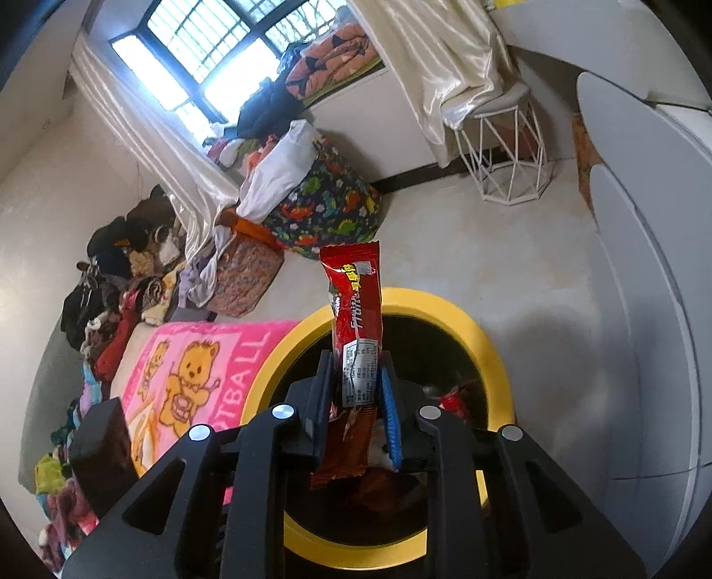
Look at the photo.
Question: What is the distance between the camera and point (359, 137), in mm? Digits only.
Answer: 1212

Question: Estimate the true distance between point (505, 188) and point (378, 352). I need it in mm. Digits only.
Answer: 1152

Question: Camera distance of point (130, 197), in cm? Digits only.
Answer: 174

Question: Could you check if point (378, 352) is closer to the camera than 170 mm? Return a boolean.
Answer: true

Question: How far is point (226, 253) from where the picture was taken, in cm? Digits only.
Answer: 141

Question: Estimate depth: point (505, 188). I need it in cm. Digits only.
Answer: 96

